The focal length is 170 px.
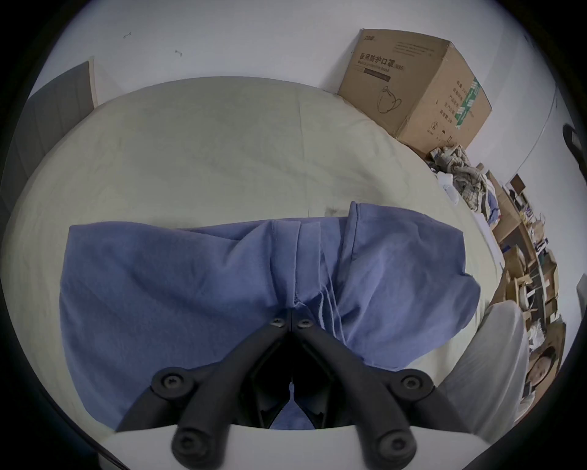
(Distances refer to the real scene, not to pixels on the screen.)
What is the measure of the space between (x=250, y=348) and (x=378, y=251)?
0.13 metres

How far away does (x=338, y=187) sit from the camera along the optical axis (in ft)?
0.72

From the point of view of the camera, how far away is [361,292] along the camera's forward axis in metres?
0.13

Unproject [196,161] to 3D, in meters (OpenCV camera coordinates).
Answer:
(-0.124, -0.094, 0.185)

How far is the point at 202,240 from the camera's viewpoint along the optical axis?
122 millimetres

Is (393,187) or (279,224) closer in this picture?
(279,224)

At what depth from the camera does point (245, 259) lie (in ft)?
0.40

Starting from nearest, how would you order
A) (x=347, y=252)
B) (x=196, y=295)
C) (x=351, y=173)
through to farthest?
1. (x=196, y=295)
2. (x=347, y=252)
3. (x=351, y=173)

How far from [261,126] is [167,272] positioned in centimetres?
28.0

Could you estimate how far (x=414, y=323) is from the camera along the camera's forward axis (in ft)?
0.42

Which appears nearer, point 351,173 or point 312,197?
point 312,197

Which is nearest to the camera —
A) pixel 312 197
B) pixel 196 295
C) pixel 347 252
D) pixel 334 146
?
pixel 196 295

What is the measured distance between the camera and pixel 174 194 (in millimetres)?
153

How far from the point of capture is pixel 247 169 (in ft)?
0.64

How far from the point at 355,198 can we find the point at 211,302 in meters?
0.20

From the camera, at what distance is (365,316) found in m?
0.13

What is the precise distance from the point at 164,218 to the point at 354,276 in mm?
179

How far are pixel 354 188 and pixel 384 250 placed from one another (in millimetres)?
116

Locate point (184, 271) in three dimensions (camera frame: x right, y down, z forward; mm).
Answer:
(-82, 27, 111)

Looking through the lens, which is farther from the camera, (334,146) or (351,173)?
(334,146)

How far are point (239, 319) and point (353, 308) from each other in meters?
0.09

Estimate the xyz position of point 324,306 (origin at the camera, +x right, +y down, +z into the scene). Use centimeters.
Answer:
(2.3, 5.3, 12.1)

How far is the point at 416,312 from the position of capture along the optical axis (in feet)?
0.43
